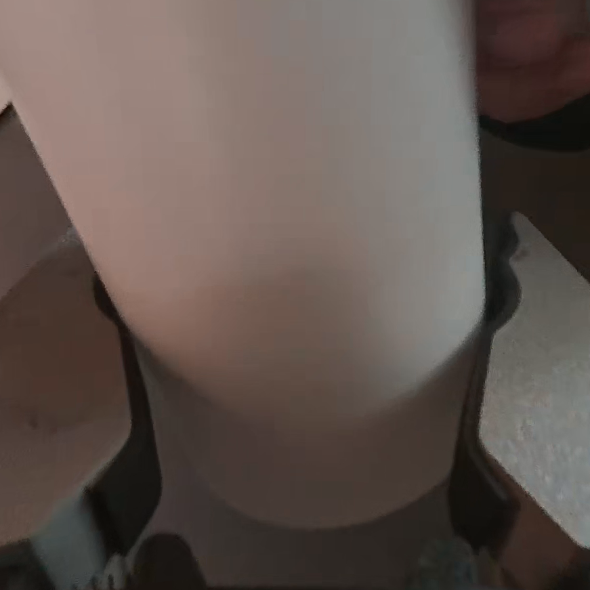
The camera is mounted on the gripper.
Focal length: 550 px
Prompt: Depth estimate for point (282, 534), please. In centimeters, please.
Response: 16.2 cm from the camera.

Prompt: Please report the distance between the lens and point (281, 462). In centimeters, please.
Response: About 9.8 cm from the camera.

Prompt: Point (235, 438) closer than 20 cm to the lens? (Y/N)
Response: Y

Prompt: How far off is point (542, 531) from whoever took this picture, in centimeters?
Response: Depth: 6.5 cm.

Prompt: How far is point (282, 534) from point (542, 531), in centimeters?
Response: I get 11.0 cm.

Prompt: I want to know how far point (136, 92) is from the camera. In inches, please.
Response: 2.3 in.

